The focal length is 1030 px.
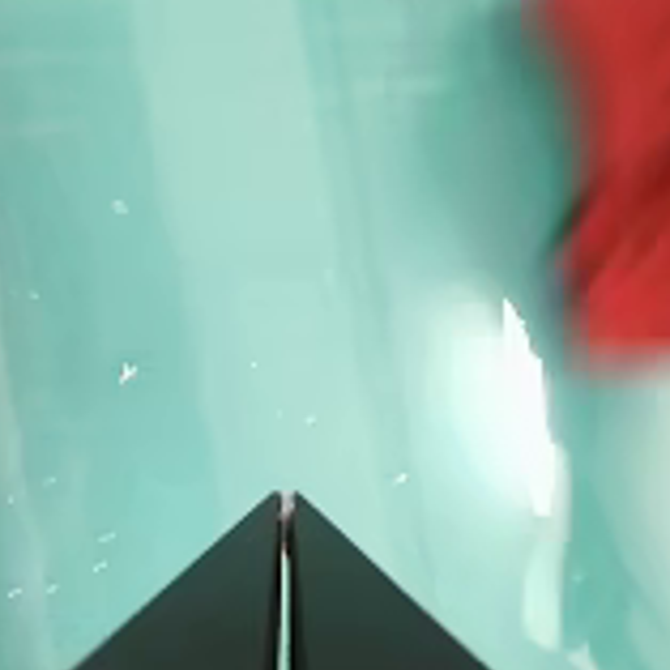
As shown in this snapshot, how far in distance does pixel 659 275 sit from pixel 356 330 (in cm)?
15.4

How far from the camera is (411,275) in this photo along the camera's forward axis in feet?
1.429

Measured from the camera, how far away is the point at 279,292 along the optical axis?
15.98 inches

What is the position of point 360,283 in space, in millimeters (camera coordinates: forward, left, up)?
(423, -10, 21)

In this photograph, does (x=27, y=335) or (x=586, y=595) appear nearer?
(x=27, y=335)

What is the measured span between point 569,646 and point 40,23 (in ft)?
1.184

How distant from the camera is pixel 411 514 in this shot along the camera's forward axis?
441 millimetres

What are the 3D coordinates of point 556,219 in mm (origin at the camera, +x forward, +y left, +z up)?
(470, -100, 52)

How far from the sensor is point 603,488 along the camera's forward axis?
1.618 ft

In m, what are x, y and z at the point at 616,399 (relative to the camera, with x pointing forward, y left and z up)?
(0.493, -0.133, -0.030)

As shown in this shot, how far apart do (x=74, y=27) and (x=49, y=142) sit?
0.137 ft

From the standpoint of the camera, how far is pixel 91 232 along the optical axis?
371mm

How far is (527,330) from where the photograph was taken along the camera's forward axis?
46.6cm

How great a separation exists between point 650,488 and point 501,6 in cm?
24.0

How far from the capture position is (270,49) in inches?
15.89

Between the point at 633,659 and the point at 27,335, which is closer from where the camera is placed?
the point at 27,335

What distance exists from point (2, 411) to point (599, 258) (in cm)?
27.3

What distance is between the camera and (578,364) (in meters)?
0.481

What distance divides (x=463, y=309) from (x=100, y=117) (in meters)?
0.174

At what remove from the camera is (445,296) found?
1.457 feet
